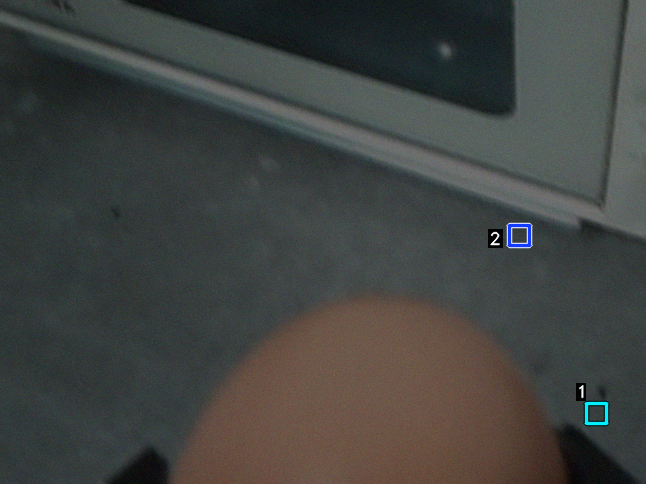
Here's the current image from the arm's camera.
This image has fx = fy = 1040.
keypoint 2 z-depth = 413 millimeters
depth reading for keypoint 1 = 373 millimeters
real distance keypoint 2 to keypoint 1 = 78 millimeters
